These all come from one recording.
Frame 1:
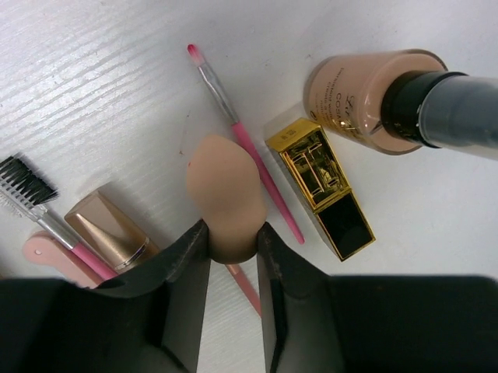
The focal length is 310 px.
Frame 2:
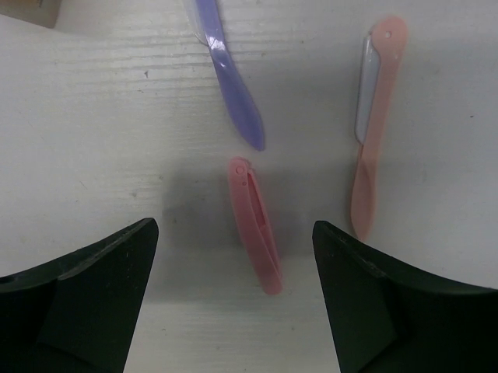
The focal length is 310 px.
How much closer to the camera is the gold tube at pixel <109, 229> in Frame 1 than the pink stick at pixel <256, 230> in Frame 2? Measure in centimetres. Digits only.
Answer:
2.6
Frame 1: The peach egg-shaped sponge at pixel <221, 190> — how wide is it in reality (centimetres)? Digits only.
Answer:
3.0
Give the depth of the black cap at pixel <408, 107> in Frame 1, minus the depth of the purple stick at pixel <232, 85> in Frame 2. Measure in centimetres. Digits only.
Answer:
-4.6
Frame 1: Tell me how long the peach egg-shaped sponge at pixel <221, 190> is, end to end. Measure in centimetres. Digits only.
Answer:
5.8
